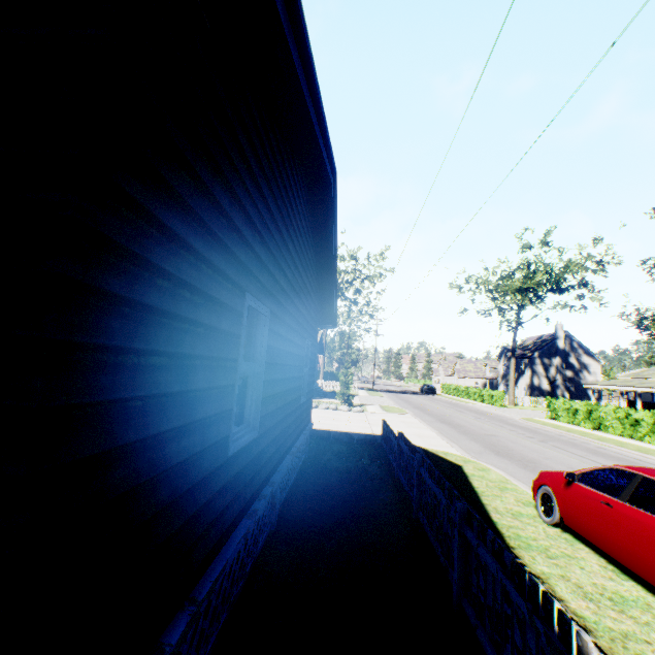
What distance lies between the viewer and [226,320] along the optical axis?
286cm

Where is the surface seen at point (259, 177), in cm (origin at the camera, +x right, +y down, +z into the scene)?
(-73, -159, 351)

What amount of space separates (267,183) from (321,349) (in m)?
35.4

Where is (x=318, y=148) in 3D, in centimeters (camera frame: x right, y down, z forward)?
(-13, -239, 439)

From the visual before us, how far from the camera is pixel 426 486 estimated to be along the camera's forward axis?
610cm

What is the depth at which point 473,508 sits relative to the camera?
723cm

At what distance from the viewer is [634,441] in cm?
1884

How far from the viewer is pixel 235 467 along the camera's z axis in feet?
11.1

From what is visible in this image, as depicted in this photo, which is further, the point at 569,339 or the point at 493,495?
the point at 569,339

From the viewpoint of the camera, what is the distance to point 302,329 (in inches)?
298

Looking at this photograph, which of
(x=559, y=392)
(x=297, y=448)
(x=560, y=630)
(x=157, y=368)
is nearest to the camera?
(x=157, y=368)

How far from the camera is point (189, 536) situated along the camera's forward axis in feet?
7.97

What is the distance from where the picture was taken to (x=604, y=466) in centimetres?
575

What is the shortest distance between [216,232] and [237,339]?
1075 mm

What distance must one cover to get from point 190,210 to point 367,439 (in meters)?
12.3

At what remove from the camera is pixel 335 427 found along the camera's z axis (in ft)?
53.8

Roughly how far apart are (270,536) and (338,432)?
8.01 m

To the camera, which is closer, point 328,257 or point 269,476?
point 269,476

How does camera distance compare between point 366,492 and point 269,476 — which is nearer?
point 269,476

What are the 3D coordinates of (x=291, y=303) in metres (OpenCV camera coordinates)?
(-0.65, -0.43, 5.90)

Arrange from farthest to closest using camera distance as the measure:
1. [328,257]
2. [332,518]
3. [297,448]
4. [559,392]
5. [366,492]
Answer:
[559,392] → [328,257] → [366,492] → [297,448] → [332,518]

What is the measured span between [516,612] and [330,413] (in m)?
19.0

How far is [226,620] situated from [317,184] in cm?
702
